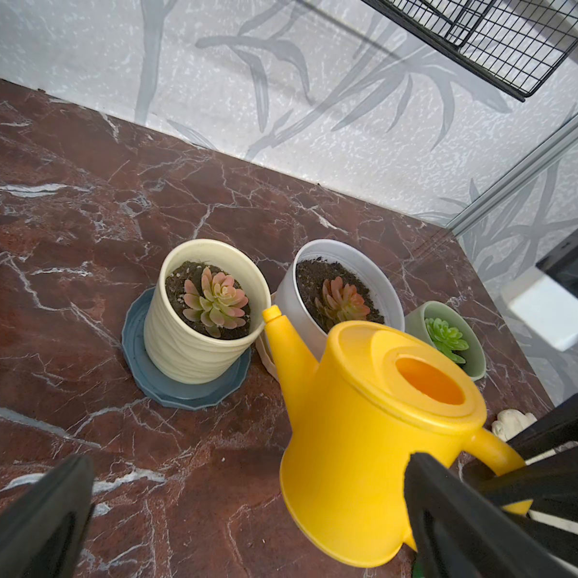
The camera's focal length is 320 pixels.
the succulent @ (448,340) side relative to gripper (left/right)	right
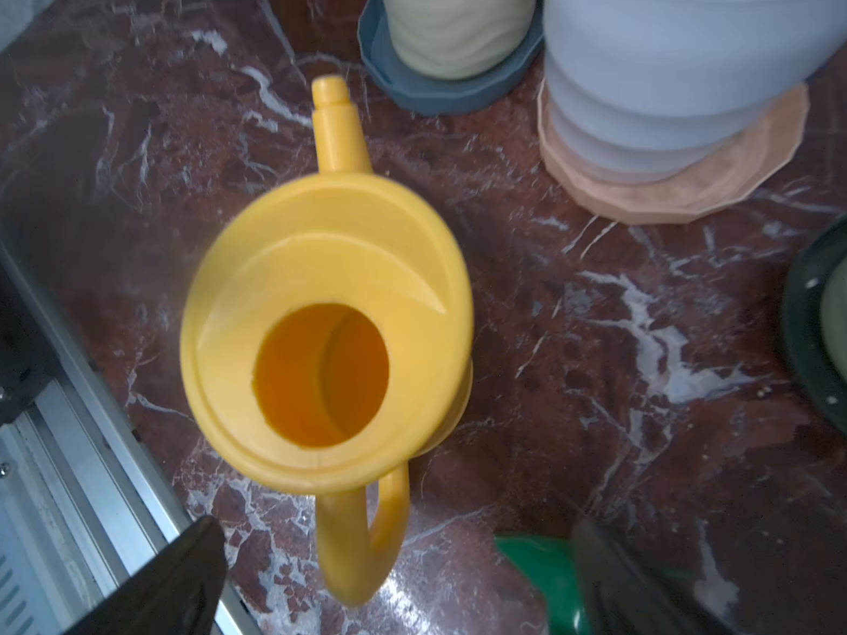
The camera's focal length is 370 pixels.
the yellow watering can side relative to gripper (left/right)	left
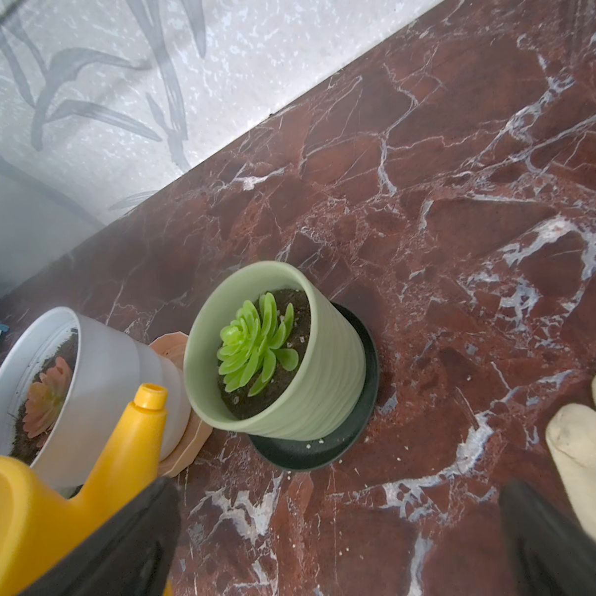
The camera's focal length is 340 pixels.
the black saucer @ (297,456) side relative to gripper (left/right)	left
